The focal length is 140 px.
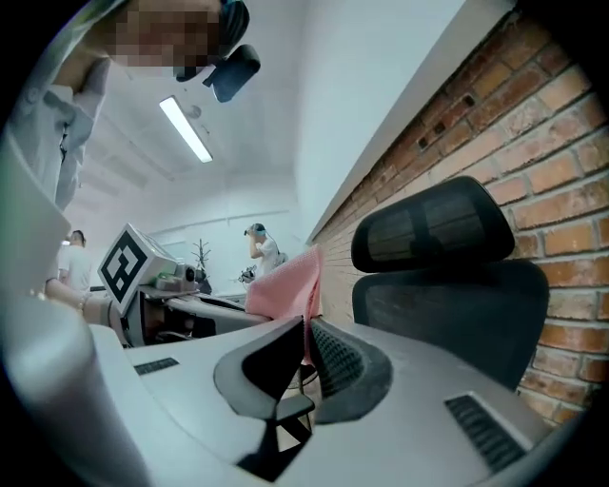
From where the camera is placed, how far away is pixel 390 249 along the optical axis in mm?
345

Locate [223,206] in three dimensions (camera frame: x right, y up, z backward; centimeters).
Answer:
(-177.5, 79.8, -274.7)

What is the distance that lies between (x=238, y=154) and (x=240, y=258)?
82.75 inches

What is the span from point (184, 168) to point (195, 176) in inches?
12.78

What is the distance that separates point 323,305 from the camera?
2575 mm

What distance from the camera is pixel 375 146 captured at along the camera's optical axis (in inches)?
17.59

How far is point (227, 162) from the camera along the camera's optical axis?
102.17 inches

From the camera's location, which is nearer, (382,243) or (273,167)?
(382,243)

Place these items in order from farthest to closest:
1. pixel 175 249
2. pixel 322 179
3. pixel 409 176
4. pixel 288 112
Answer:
pixel 175 249 → pixel 288 112 → pixel 322 179 → pixel 409 176

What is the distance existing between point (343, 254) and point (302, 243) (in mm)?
1726

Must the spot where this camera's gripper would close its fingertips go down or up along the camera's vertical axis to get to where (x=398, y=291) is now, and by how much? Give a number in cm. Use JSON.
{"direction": "down", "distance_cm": 9.0}

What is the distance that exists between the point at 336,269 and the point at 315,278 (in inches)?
57.40

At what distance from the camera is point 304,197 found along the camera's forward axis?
2056 mm

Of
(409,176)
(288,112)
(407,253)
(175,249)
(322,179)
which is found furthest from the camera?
(175,249)

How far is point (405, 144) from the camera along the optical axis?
1.357ft

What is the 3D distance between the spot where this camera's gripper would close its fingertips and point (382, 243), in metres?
0.331

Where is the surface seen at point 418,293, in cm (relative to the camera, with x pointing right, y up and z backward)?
(30.7, -13.5, -32.7)

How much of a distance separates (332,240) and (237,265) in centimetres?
202.5

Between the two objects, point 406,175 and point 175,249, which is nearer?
point 406,175

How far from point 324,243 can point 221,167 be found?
9.393 ft

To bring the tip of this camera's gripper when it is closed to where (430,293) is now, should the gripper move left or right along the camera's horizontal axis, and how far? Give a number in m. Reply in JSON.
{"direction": "right", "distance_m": 0.331}

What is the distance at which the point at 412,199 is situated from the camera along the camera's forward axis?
307 mm

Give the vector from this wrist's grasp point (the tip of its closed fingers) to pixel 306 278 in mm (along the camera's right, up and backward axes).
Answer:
(7, 22, -24)

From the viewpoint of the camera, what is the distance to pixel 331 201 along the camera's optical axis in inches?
37.48

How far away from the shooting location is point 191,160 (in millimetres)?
2297

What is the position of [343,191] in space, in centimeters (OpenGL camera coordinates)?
(22.0, 32.2, -83.1)

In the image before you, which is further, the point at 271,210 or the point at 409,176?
the point at 271,210
